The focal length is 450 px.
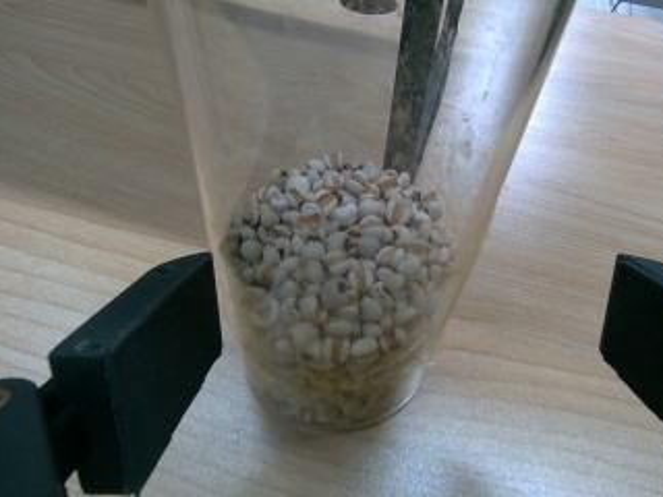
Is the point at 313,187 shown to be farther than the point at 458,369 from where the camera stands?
No

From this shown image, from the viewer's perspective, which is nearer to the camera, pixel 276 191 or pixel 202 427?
pixel 276 191

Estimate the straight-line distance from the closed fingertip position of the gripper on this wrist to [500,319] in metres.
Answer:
0.072

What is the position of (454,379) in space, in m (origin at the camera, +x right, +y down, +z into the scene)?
(0.041, 0.044, 0.148)

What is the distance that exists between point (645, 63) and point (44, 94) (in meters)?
0.393

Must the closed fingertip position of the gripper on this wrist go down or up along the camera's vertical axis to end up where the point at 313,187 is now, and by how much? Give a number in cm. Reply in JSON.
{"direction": "up", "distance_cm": 1.7}

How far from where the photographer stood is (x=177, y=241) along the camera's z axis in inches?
7.36

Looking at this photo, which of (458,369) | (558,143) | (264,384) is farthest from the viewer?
(558,143)

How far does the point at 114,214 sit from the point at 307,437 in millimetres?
125

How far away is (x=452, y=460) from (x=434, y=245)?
78 millimetres

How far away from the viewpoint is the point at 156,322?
75 millimetres

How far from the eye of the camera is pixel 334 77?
67mm

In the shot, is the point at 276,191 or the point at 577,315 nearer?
the point at 276,191

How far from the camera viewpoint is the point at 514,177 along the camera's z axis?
219 millimetres

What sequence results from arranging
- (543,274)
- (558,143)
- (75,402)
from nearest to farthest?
1. (75,402)
2. (543,274)
3. (558,143)

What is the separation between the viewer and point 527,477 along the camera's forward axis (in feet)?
0.420

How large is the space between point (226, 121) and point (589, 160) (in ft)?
0.720

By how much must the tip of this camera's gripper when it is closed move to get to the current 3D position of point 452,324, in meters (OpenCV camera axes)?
(0.026, 0.021, 0.051)

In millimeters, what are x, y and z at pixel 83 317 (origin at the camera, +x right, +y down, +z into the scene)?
(-85, 24, 163)

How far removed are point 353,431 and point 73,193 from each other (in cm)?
15.7

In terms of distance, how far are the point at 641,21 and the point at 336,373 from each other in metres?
0.429

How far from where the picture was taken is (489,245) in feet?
0.619

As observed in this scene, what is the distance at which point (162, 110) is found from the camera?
248 mm

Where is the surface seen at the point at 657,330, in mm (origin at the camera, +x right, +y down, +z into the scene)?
(60, 15, 78)

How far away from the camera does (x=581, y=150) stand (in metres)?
0.237

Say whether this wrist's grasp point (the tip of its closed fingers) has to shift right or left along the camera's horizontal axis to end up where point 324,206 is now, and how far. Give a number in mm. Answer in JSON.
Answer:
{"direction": "left", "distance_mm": 20}

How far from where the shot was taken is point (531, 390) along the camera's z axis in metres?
0.146
